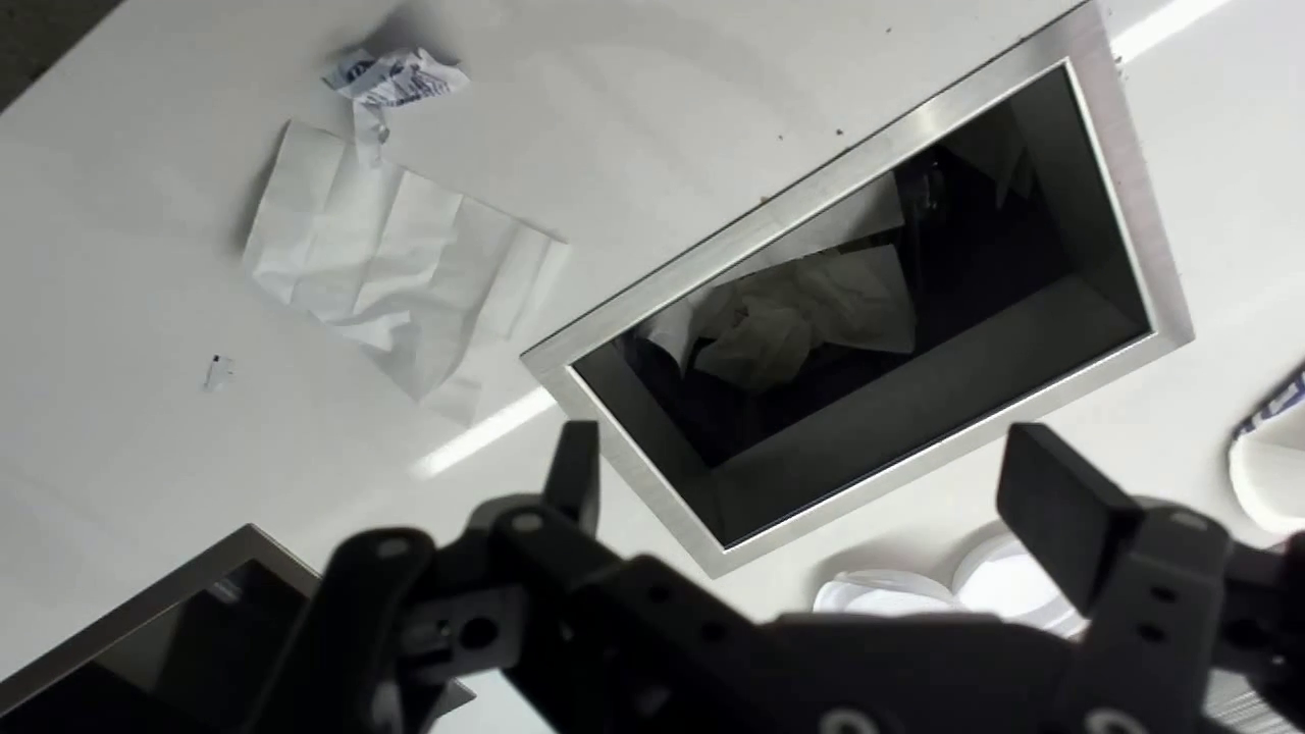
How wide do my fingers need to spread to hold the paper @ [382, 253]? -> 8.2cm.
